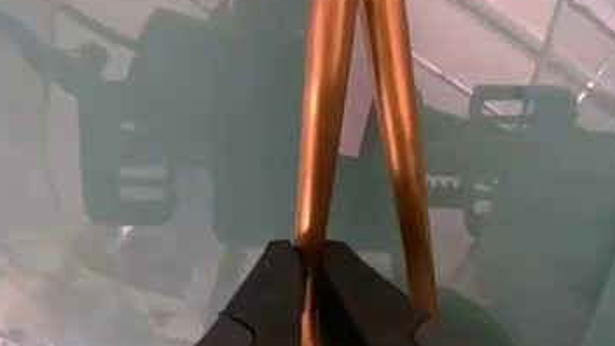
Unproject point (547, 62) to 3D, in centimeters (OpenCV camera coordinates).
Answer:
(4.3, -2.0, 10.5)

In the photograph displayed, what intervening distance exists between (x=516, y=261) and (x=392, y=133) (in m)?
0.040

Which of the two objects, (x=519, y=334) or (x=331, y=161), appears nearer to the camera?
(x=331, y=161)

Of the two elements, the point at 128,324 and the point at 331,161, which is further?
the point at 128,324

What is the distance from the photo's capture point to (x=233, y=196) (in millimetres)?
114

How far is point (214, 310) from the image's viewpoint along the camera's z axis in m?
0.121

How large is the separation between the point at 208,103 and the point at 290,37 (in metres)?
0.020

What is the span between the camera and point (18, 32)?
106 mm

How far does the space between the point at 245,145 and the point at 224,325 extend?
4.7 cm

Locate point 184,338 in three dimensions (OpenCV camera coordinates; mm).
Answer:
(-27, 36, 123)

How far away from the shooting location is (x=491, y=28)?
0.341 feet

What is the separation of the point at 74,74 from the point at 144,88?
0.047ft

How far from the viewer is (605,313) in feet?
0.390

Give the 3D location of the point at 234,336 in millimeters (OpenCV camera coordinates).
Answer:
(-9, 20, 68)

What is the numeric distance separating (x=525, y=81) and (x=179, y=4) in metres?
0.065

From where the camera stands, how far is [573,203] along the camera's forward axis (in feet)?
0.370

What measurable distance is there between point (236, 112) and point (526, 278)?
2.61 inches

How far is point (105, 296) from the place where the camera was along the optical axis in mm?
121

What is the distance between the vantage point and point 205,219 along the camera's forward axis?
11.5 centimetres

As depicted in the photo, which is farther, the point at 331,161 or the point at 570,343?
the point at 570,343

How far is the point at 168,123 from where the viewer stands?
11.0 cm
